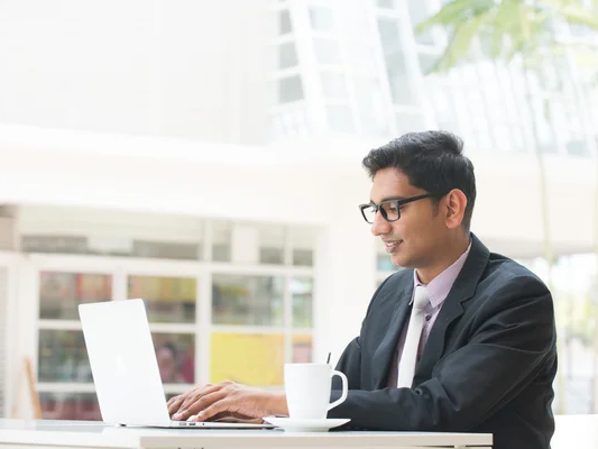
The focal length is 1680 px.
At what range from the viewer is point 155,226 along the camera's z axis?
18.5 m

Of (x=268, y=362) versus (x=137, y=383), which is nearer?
(x=137, y=383)

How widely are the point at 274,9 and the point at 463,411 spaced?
49.8ft

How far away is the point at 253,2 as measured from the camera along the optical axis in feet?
59.9

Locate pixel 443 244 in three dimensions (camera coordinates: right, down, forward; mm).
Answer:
(348, 47, 4042)

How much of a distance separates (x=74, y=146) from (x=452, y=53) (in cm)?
419

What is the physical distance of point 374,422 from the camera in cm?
346

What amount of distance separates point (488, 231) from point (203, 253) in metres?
3.54

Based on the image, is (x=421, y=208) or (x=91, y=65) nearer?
(x=421, y=208)

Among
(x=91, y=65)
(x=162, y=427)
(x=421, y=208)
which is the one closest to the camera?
(x=162, y=427)

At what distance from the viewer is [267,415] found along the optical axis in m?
3.55

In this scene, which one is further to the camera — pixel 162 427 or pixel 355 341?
pixel 355 341

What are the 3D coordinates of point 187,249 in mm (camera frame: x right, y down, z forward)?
(-1250, 284, 18934)

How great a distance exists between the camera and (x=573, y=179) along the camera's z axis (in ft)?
66.8

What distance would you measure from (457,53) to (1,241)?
5210 mm

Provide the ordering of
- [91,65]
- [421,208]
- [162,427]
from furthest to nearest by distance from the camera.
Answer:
[91,65] → [421,208] → [162,427]

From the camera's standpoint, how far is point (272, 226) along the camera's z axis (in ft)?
63.8

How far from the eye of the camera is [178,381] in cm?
1840

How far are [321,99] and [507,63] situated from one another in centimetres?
210

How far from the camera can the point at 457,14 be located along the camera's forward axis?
57.4 feet

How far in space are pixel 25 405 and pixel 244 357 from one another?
116 inches

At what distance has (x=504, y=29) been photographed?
58.6ft

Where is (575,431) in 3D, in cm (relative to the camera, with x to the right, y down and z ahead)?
(72, 54, 439)
